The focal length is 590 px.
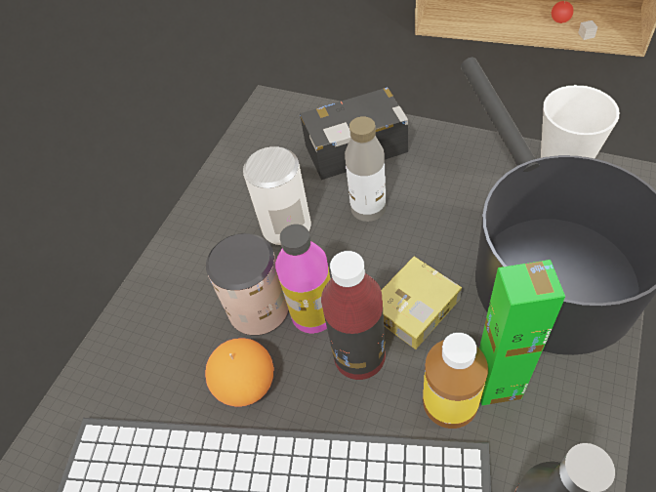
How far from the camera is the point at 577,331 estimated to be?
605 mm

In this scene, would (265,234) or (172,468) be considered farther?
(265,234)

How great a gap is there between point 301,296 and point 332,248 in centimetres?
15.1

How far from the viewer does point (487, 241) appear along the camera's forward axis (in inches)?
24.20

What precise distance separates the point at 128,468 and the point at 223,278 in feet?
0.703

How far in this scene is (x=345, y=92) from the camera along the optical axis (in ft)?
7.300

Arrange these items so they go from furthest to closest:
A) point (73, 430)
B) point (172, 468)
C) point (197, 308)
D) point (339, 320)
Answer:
point (197, 308) > point (73, 430) > point (172, 468) > point (339, 320)

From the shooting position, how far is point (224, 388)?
61.5 cm

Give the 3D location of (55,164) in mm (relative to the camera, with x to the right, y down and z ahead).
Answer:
(-963, -288, 2148)

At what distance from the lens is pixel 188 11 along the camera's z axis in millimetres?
2642

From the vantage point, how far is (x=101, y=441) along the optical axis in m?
0.638

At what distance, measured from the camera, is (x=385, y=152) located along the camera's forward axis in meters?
0.843

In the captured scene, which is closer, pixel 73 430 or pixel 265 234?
pixel 73 430

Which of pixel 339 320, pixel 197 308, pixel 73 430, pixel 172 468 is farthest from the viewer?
pixel 197 308

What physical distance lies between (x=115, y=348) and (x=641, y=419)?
4.151 ft

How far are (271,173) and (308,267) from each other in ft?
0.473

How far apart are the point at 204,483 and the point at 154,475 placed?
0.053m

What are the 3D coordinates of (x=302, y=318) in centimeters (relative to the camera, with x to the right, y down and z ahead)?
(-2.9, 8.3, 67.7)

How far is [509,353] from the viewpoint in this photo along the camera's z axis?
1.739 feet

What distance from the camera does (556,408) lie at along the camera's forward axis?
61.9 centimetres

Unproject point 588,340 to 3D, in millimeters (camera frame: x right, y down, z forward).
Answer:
(277, 101, 621)

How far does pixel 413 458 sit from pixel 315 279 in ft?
0.670
